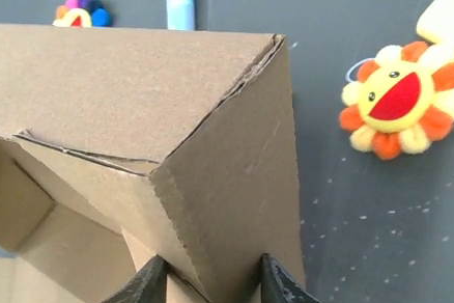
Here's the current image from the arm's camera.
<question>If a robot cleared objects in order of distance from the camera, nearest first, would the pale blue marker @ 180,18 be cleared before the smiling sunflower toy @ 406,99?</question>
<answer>no</answer>
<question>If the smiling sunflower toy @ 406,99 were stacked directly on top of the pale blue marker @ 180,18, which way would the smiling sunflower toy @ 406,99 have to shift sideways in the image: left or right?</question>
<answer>left</answer>
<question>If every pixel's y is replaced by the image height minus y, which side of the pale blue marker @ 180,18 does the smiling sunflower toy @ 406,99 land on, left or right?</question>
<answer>right</answer>
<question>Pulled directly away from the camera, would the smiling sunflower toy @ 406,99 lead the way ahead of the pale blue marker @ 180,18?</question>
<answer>no</answer>
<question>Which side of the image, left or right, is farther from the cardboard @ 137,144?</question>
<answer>right</answer>
